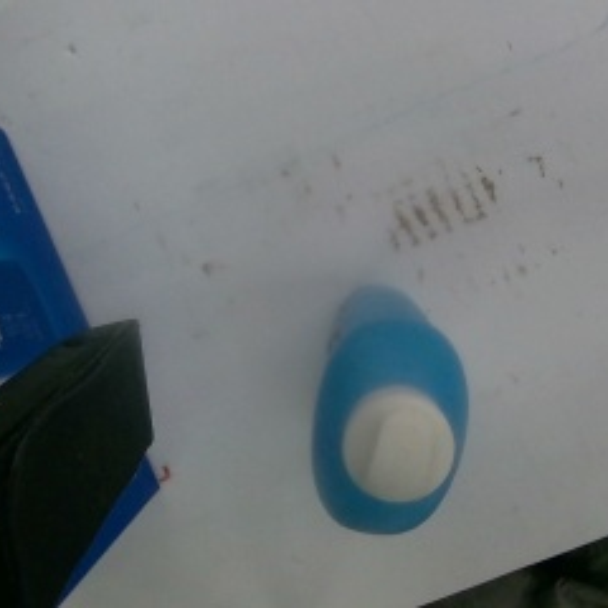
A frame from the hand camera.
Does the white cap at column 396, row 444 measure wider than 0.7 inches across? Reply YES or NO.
YES.
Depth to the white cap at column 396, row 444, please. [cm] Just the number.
16
